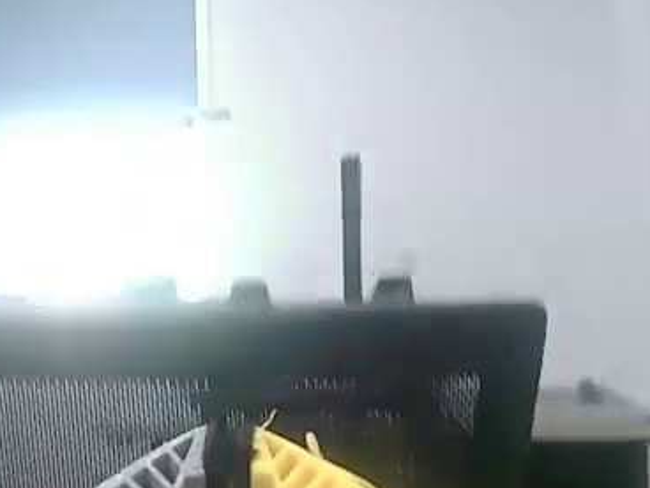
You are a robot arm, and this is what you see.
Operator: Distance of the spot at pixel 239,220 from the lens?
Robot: 2.298m.
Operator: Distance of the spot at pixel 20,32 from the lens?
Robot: 2.457m.
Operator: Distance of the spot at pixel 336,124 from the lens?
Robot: 2.286m.
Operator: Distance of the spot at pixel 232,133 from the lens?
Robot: 2.340m.
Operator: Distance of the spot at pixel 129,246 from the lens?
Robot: 2.331m.
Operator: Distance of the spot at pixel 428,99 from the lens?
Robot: 2.232m.
